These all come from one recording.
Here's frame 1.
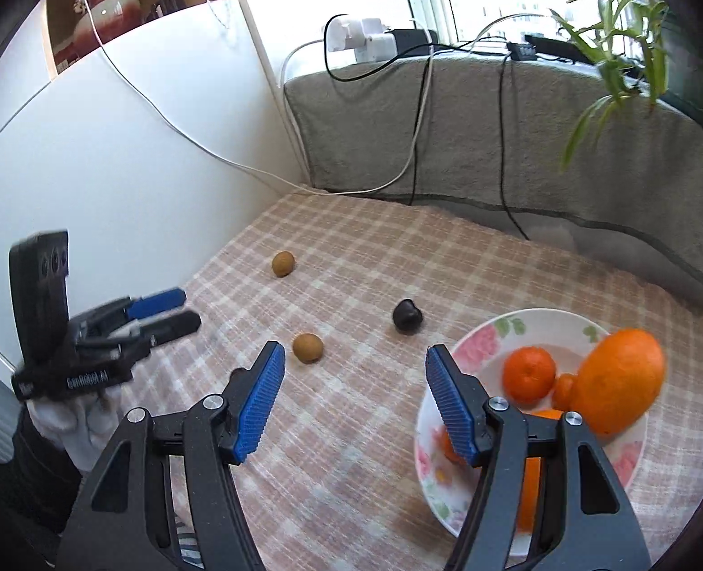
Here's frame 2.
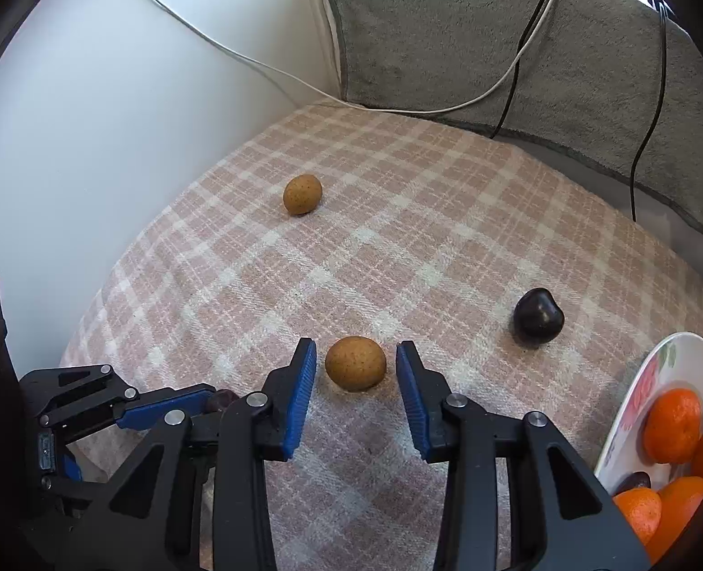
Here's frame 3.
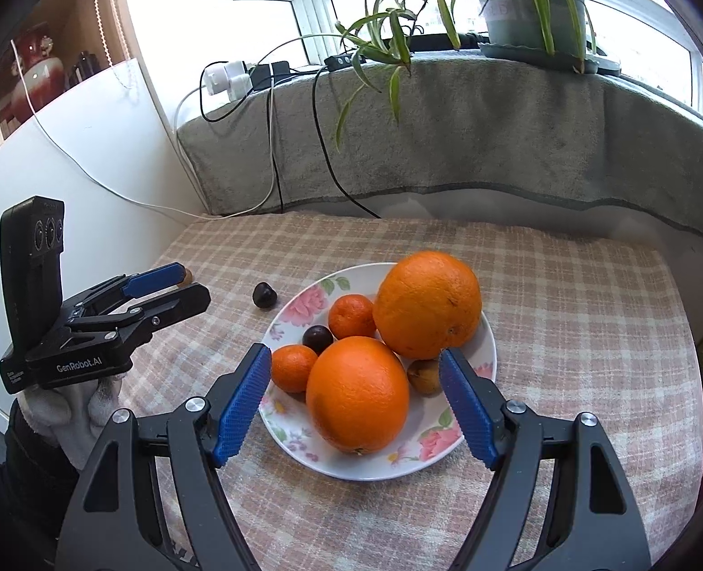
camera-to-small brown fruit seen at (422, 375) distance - 17.7 centimeters
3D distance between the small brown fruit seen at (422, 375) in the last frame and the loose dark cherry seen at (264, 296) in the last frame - 18.1 centimeters
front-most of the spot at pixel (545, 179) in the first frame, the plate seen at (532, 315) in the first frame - The plate seen at (532, 315) in the first frame
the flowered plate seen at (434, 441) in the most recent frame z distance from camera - 14.5 centimeters
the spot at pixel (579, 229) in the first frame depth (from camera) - 23.9 centimeters
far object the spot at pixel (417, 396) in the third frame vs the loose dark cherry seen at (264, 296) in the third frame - The loose dark cherry seen at (264, 296) in the third frame
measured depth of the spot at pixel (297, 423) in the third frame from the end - 20.5 centimeters
